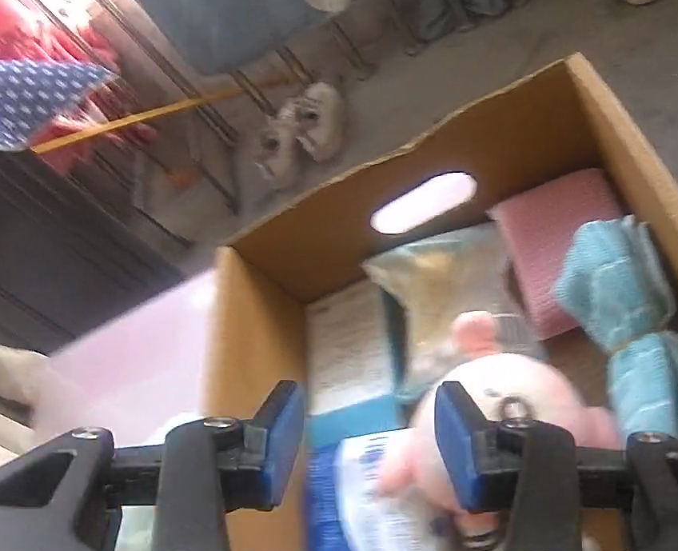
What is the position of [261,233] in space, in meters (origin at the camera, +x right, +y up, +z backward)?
(-0.058, 0.032, -0.444)

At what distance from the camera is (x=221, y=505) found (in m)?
0.073

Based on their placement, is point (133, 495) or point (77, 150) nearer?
point (133, 495)

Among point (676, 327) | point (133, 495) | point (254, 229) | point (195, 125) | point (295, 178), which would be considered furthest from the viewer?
point (195, 125)

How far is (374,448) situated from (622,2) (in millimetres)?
1211

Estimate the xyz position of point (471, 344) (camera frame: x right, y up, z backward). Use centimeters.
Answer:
(7.8, -4.1, -34.5)

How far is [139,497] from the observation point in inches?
3.43

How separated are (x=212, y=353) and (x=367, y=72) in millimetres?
1299

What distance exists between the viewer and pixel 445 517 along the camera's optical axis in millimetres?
328

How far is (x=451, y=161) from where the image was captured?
0.403 metres

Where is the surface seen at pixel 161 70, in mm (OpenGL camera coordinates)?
(-507, 573, -1568)

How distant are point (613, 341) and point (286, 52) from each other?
1386 millimetres

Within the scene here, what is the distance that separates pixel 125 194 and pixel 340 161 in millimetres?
663

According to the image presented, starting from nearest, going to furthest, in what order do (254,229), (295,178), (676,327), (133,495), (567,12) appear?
(133,495)
(676,327)
(254,229)
(567,12)
(295,178)

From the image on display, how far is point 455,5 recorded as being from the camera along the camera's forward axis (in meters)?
1.356

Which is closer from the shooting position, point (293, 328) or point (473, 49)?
point (293, 328)

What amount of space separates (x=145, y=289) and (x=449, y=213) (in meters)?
0.834

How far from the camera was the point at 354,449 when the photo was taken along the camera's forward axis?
14.58 inches

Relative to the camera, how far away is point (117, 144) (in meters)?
1.638

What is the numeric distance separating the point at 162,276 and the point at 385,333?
2.785 ft

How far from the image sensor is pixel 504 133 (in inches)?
15.27

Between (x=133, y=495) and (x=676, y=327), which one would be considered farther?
(x=676, y=327)

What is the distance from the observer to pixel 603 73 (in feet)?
3.517
